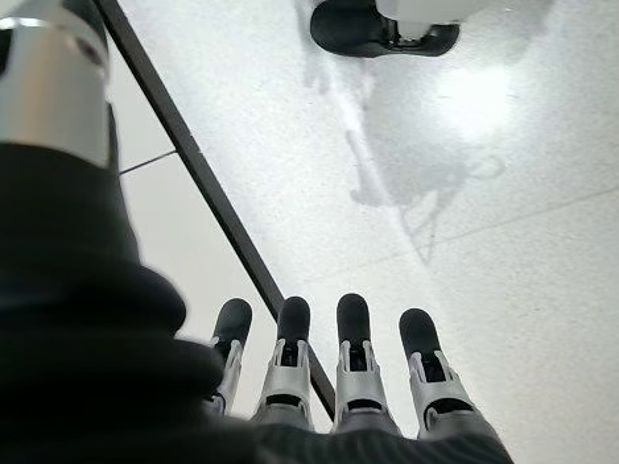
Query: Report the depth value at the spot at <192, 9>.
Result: roughly 55.7 centimetres
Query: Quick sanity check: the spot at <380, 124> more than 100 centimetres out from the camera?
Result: nope
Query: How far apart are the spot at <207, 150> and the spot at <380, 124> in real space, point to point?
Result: roughly 25.8 centimetres
